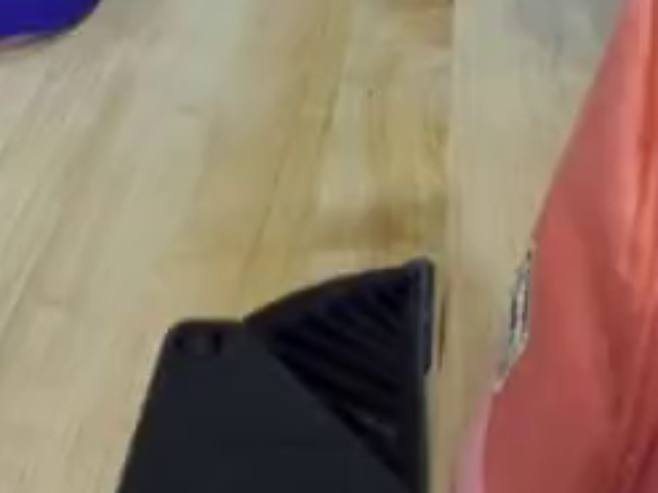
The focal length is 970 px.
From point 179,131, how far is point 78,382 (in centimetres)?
11.8

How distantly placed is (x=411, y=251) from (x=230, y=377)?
0.181m

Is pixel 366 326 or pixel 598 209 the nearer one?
pixel 366 326

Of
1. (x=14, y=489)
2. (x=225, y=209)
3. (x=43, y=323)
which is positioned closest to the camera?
(x=14, y=489)

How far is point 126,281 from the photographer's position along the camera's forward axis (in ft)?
1.094

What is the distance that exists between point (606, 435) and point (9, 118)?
11.15 inches

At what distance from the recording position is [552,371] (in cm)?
21.7

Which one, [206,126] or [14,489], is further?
[206,126]

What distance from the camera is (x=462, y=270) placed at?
32.2 centimetres

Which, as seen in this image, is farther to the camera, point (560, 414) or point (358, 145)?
point (358, 145)

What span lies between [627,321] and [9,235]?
0.232 meters

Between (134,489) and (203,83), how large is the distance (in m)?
0.287

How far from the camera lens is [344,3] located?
0.441 metres

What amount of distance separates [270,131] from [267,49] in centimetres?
5.6

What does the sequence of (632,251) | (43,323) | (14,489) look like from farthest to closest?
(43,323) → (14,489) → (632,251)

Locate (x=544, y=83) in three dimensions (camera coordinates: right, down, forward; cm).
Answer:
(8.9, -6.7, 38.8)

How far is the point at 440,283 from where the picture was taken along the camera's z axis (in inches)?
12.55

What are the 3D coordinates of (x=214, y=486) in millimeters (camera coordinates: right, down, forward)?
(-15, 33, 138)

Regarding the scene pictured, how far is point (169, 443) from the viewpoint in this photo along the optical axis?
0.145 metres

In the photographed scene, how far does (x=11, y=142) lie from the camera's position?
38.9cm

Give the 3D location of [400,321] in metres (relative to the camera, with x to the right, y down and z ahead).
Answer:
(0.013, 0.013, 0.173)

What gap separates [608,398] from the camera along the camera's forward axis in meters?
0.202

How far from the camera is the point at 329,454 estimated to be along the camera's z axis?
0.141 meters
